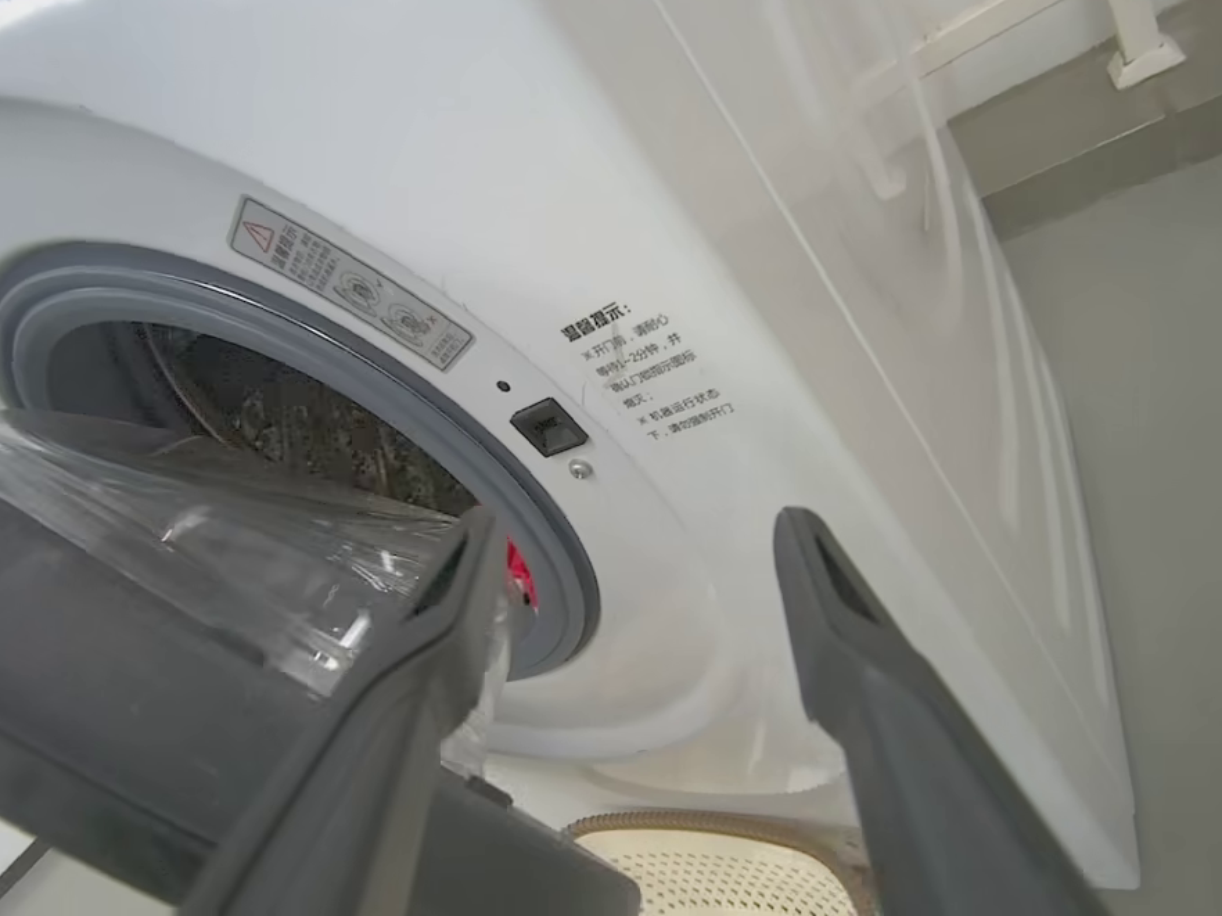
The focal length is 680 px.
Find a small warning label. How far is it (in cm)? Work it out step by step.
Location: (269, 239)
Endpoints: (236, 218), (465, 351)
Apparent span = √((465 − 236)² + (351 − 218)²) = 265 px
Actual span ≈ 8.3 cm
Distance from the camera = focal length × actual span ÷ apparent span = 680 × 8.3 ÷ 265 = 21.3 cm
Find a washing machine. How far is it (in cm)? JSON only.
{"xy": [473, 165], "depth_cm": 15.8}
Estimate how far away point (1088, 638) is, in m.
0.437
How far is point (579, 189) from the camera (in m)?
0.156
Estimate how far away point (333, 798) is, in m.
0.063
